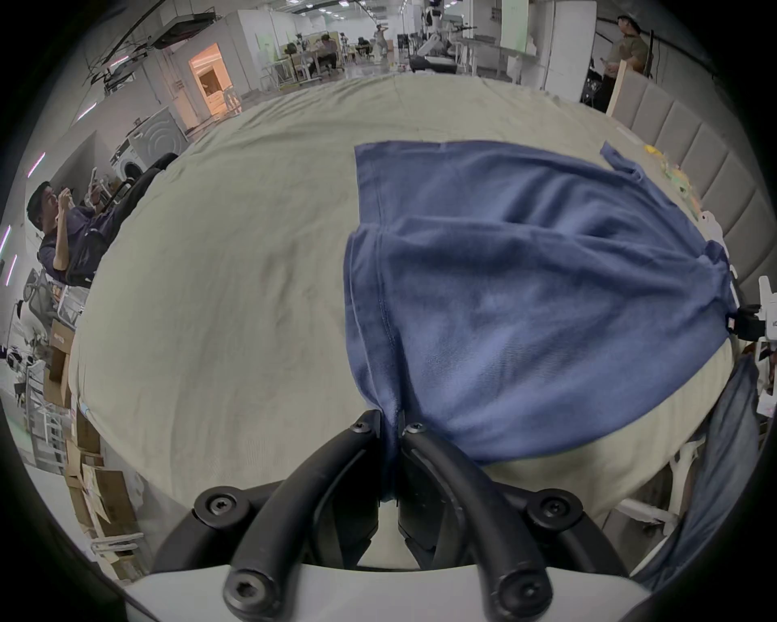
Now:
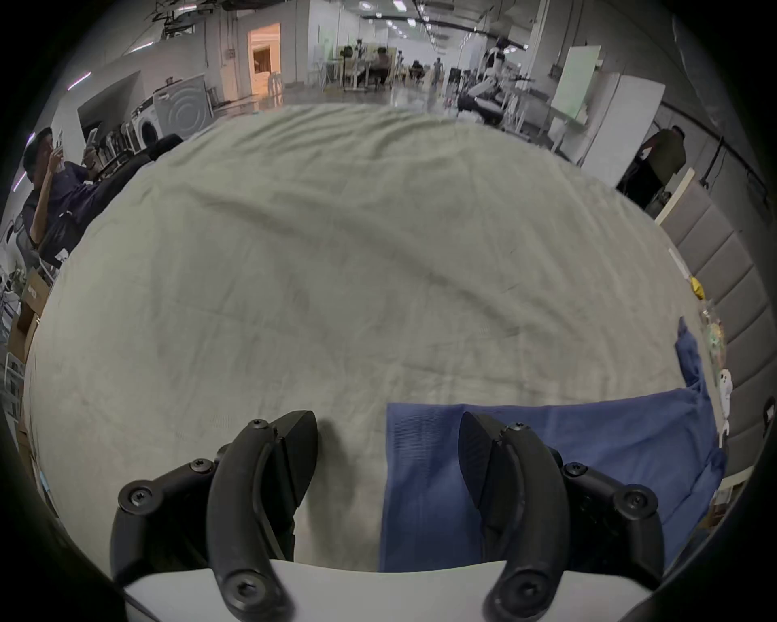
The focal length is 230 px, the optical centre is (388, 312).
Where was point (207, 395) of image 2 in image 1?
[284, 171]
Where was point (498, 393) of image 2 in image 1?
[406, 139]
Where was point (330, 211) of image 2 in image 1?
[325, 124]
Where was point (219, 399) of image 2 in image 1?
[290, 169]
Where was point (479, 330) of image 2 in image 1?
[395, 130]
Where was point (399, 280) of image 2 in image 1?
[359, 128]
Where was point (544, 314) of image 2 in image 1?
[432, 124]
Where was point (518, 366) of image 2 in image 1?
[416, 134]
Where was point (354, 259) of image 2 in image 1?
[340, 129]
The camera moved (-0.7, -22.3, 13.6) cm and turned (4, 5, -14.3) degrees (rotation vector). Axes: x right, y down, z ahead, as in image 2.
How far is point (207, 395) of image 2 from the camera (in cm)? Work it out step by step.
Match in image 1: (284, 171)
Lens distortion: too large to triangulate
Depth by eye ~ 9.0 cm
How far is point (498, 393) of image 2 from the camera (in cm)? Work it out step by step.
Match in image 1: (406, 139)
Lens distortion: too large to triangulate
Depth by eye ~ 10.7 cm
